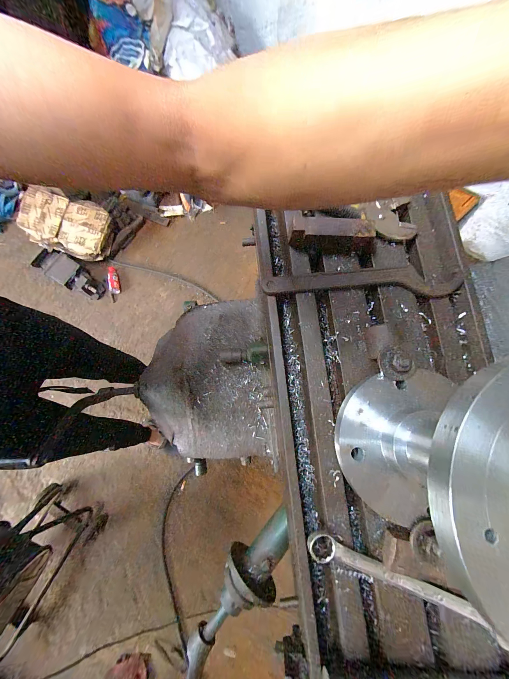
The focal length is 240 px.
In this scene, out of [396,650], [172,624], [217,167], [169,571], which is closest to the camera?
[217,167]

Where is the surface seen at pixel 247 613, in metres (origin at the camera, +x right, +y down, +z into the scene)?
(-0.038, 1.303, 1.128)

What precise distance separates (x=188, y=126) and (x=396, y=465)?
0.347 metres

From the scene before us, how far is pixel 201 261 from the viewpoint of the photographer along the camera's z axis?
52.70 inches

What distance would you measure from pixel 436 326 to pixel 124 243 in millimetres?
1431

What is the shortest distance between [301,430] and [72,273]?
145.6 cm

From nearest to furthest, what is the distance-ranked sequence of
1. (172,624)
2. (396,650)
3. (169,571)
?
(396,650)
(172,624)
(169,571)

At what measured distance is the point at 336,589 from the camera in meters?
0.249

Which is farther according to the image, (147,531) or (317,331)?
(147,531)

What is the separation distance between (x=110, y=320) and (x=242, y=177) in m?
1.343

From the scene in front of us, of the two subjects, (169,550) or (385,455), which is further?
(169,550)

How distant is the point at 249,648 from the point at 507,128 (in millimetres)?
1666

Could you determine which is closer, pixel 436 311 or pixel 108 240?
pixel 436 311

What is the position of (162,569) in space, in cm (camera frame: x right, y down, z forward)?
(-42.1, 104.7, 107.1)

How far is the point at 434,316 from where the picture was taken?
1.047 ft

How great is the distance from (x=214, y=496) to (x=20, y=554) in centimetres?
71.1

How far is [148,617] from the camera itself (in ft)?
3.235

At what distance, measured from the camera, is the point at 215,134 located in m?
0.156

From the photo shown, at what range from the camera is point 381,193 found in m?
0.138

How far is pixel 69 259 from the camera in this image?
1.239 metres

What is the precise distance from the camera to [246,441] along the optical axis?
0.432 metres

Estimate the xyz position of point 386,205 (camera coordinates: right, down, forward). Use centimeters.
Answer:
(17.3, -17.7, 32.6)

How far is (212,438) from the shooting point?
1.435 ft
